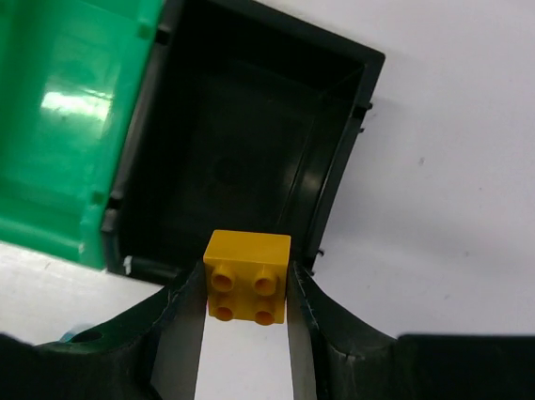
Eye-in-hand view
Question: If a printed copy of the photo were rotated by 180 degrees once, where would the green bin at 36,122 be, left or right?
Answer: right

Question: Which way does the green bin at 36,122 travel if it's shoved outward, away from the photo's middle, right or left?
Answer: left

